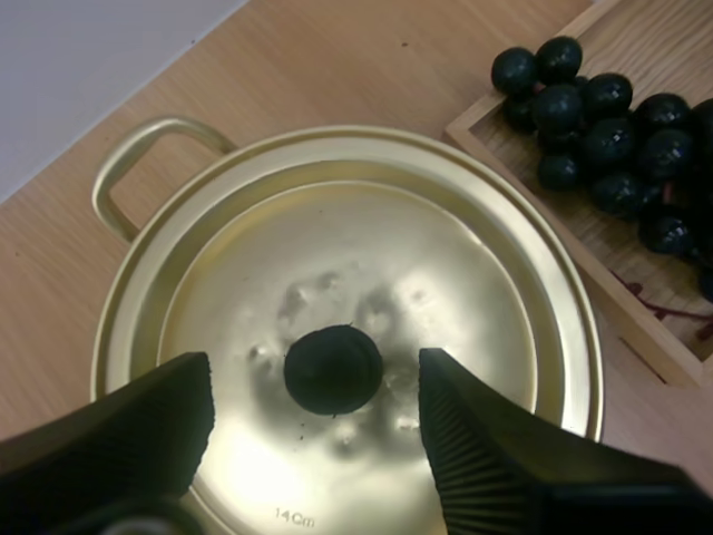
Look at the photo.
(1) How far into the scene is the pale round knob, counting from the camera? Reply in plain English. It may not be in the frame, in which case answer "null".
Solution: null
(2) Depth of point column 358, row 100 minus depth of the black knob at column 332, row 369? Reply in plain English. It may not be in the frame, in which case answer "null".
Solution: I'd say 12.3 cm.
